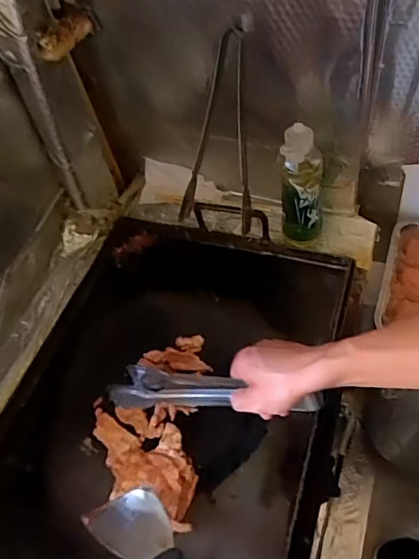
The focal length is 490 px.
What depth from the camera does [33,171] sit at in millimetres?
819

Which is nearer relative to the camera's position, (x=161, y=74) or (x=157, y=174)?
(x=161, y=74)

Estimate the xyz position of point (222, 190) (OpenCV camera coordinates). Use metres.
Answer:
(0.032, -0.177, 0.937)

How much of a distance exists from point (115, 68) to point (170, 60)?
0.099 m

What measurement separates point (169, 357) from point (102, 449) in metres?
0.141

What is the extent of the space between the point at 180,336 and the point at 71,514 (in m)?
0.250

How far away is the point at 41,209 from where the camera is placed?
0.861 metres

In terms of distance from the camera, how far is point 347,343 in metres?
0.470

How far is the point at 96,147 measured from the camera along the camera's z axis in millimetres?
876

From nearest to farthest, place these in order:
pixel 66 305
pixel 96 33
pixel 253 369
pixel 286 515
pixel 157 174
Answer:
pixel 253 369
pixel 286 515
pixel 96 33
pixel 66 305
pixel 157 174

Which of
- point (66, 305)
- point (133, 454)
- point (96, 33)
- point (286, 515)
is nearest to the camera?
point (286, 515)

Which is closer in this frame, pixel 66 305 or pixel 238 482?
pixel 238 482

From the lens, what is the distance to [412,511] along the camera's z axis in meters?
1.272

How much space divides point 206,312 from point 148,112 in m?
0.354

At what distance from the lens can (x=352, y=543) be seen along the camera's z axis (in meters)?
1.278

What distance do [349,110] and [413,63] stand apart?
0.385 ft

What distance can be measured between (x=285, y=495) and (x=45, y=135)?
0.599 metres

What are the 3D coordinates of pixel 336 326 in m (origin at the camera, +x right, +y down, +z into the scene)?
(0.195, 0.065, 0.724)

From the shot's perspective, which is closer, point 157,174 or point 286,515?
point 286,515

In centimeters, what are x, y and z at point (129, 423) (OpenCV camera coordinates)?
(-9.6, 18.4, 71.0)

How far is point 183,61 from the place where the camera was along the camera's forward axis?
73.8 centimetres

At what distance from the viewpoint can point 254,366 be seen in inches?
21.10

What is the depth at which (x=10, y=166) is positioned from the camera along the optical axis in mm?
776
